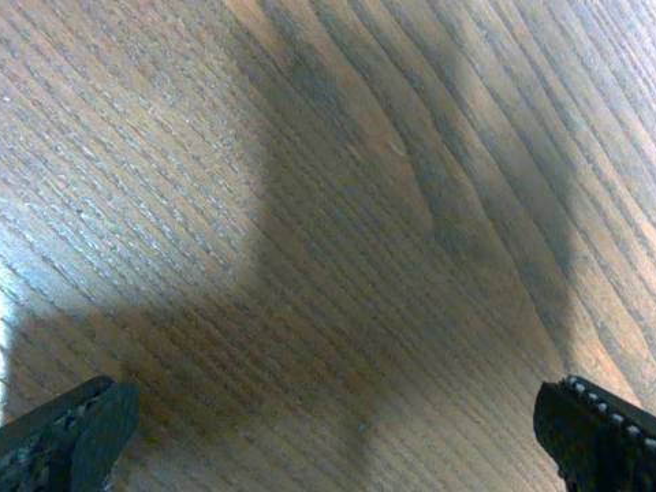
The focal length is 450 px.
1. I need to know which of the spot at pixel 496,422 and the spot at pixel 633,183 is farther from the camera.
the spot at pixel 633,183
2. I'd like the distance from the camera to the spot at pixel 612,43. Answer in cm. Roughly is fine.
16 cm
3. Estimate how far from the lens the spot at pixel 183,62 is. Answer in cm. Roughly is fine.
11 cm
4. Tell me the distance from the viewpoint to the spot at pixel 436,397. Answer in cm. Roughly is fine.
13 cm
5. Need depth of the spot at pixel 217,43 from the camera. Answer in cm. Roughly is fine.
11 cm
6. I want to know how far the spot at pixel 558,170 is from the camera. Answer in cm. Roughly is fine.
15 cm
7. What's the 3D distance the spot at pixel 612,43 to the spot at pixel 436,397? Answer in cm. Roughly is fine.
14 cm
